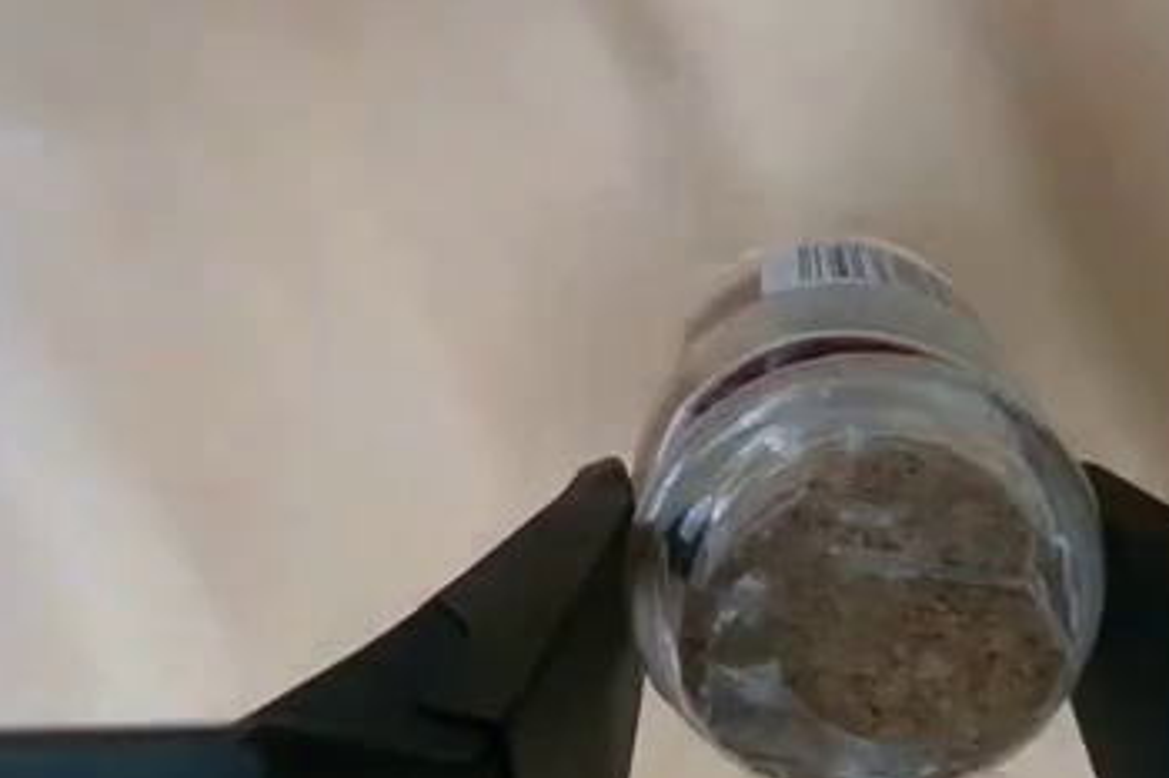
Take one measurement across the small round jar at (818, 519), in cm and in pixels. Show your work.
Physical size ≈ 3.7 cm
Endpoints: (636, 519), (1097, 519)
Size in pixels = 1097 - 636 = 461 px
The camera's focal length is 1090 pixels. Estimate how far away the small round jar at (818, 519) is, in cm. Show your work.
Depth = focal length · physical size / size in pixels = 1090 · 3.7 / 461 = 8.7 cm
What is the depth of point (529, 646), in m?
0.069
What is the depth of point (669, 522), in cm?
8.5
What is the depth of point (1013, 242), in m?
0.161
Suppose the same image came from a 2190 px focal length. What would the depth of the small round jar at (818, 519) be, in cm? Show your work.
Depth = focal length · physical size / size in pixels = 2190 · 3.7 / 461 = 17.6 cm
